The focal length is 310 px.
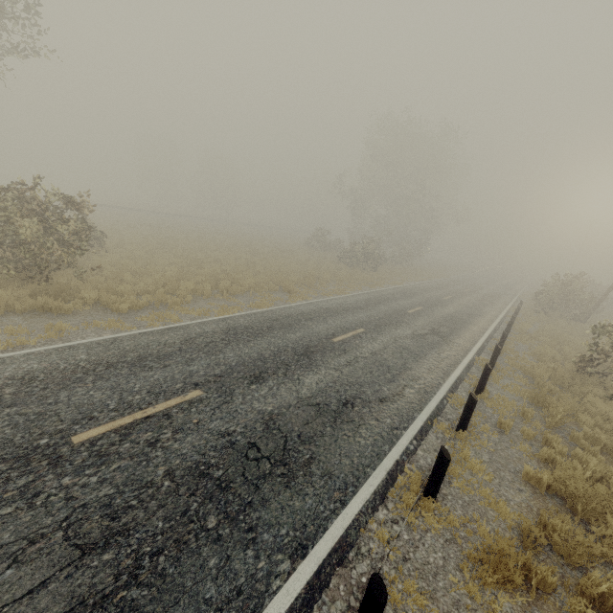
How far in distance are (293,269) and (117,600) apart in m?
20.5

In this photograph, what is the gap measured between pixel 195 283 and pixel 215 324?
578 cm

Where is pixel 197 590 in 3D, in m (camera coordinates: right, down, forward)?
(-1.15, 3.01, 3.25)

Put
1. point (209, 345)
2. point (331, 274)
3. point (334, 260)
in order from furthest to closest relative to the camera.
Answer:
point (334, 260), point (331, 274), point (209, 345)

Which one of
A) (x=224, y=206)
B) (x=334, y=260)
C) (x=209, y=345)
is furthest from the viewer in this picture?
(x=224, y=206)

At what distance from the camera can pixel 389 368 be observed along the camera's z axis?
30.5 ft

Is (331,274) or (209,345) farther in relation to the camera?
(331,274)

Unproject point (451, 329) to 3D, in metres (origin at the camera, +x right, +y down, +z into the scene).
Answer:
(6.98, 1.13, 14.73)

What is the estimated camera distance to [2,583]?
2971 millimetres

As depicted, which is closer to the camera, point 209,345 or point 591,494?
point 591,494

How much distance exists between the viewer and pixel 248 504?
4273 mm

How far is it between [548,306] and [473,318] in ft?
42.2

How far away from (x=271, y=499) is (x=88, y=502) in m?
2.33

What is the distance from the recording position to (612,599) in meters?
3.94

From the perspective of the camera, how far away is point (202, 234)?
104ft

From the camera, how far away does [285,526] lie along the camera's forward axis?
162 inches

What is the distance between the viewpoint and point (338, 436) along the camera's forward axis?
5.98 meters

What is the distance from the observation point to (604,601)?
401 cm

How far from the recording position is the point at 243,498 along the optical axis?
14.2 feet

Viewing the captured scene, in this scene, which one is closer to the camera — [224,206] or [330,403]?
[330,403]

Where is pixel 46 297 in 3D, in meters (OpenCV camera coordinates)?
(-7.85, -0.27, 9.25)

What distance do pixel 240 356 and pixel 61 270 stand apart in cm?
947
